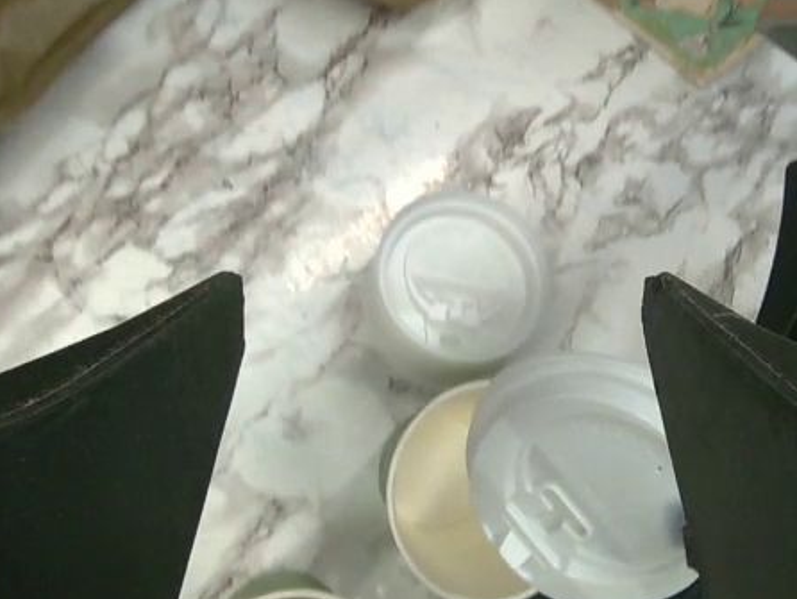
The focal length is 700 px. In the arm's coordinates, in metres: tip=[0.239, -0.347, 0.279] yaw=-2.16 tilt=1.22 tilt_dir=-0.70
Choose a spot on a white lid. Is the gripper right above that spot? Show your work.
White lid: at (458, 270)
Going straight down, the gripper lands at: (321, 379)
Gap right in the image ~ 0.062 m
Gap up in the image ~ 0.052 m
Image right, in the arm's axes = (cos(yaw), sin(yaw)) = (cos(-2.16), sin(-2.16)) = (-0.556, -0.831)
Image up, in the arm's axes = (-sin(yaw), cos(yaw)) = (0.831, -0.556)
Move = gap right * image right + gap up * image up = 0.062 * (-0.556, -0.831) + 0.052 * (0.831, -0.556) = (0.009, -0.080) m
Target = tip + move = (0.239, -0.347) + (0.009, -0.080) = (0.248, -0.427) m
Length of the move = sqrt(0.009**2 + (-0.080)**2) = 0.081 m
Lined up (within 0.02 m)? 0.081 >= 0.02, so no
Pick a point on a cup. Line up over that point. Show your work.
Cup: at (435, 523)
Going straight down, the gripper lands at: (321, 379)
Gap right in the image ~ 0.041 m
Gap up in the image ~ -0.064 m
Image right, in the arm's axes = (cos(yaw), sin(yaw)) = (cos(-2.16), sin(-2.16)) = (-0.556, -0.831)
Image up, in the arm's axes = (-sin(yaw), cos(yaw)) = (0.831, -0.556)
Move = gap right * image right + gap up * image up = 0.041 * (-0.556, -0.831) + (-0.064) * (0.831, -0.556) = (-0.076, 0.002) m
Target = tip + move = (0.239, -0.347) + (-0.076, 0.002) = (0.163, -0.345) m
Length of the move = sqrt((-0.076)**2 + 0.002**2) = 0.076 m
Lined up to begin with (within 0.02 m)? 0.076 >= 0.02, so no
